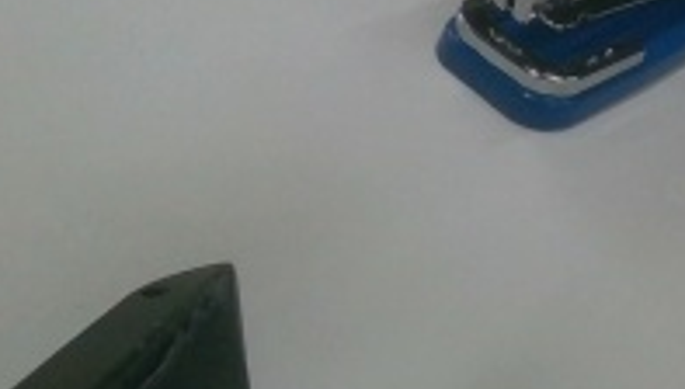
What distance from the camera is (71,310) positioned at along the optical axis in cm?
18.4

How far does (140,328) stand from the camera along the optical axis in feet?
0.269

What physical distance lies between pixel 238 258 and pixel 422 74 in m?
0.095

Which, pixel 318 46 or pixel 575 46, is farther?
pixel 318 46

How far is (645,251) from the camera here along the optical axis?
20.1 centimetres

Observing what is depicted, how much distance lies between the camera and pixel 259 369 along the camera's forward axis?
17.4cm

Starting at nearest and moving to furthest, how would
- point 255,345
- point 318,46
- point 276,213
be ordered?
point 255,345 → point 276,213 → point 318,46

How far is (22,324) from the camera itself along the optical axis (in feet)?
0.595

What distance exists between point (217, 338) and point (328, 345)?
91 mm

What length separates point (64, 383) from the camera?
0.073 metres

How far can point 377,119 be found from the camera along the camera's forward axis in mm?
235

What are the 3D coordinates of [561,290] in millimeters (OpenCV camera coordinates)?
(57, 25, 191)

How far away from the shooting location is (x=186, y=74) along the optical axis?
0.246m

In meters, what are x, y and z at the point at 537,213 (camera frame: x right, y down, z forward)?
(0.056, 0.005, 0.210)

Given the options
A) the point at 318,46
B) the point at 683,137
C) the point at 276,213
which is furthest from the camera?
the point at 318,46

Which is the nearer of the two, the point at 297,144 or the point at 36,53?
the point at 297,144

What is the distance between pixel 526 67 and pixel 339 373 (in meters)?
0.115

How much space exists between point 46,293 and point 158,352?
0.119m

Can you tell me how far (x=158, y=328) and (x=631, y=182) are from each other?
175 mm

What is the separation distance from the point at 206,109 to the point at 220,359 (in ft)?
0.502

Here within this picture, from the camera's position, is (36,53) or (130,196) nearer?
(130,196)

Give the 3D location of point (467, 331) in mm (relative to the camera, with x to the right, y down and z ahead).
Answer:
(31, 34, 181)

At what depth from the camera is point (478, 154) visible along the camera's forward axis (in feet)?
0.742
